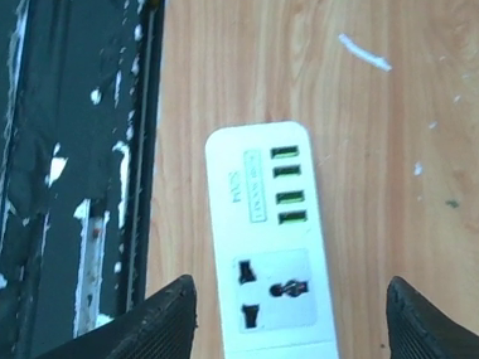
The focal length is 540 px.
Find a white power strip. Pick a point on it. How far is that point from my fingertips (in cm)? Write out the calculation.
Where the fingertips would meet: pixel (289, 291), depth ≈ 14.9 cm
White power strip: pixel (277, 314), depth ≈ 23.6 cm
Ahead = object depth - fingertip depth = 23.6 - 14.9 = 8.7 cm
Right of the fingertips ≈ -0.9 cm
Down from the fingertips ≈ 2.1 cm
Straight-line distance = √(ahead² + right² + down²) = √(8.7² + (-0.9)² + 2.1²) = 9.0 cm
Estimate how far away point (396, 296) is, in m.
0.128
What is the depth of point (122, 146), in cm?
28.2
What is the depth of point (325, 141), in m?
0.286
